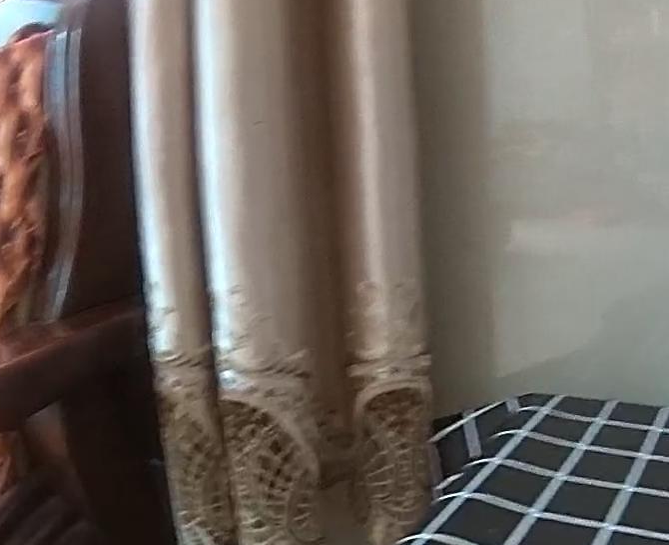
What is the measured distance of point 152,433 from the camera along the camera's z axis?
0.634 meters

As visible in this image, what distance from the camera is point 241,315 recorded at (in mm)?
532

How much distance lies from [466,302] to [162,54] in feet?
1.059

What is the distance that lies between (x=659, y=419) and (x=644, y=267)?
0.418ft

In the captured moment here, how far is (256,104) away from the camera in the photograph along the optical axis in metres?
0.522

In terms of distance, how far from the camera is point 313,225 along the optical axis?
1.889 feet

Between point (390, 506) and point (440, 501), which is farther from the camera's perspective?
point (390, 506)

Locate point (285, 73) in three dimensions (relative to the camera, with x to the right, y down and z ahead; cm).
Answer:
(-3.8, -14.7, 53.5)

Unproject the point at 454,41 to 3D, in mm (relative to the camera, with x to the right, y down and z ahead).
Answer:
(95, -198, 605)

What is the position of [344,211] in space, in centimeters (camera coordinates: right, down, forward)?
(0.7, -4.7, 58.0)

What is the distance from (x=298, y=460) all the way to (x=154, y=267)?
18.1cm

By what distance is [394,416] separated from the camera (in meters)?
0.583

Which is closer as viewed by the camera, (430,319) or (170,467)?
(170,467)

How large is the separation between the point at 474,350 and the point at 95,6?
465mm

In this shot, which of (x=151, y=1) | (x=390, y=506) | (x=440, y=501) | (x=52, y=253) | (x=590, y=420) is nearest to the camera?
(x=440, y=501)

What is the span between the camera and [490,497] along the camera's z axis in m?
0.381

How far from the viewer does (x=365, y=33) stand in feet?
1.800

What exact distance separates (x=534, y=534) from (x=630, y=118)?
0.346 m

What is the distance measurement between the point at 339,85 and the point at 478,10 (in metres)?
0.138

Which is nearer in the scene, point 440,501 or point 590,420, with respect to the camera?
point 440,501

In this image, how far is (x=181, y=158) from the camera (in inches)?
21.24

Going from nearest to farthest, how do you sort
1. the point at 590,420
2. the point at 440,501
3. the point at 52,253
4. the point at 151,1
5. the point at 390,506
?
the point at 440,501 → the point at 590,420 → the point at 151,1 → the point at 390,506 → the point at 52,253

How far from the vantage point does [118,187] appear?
0.655 meters
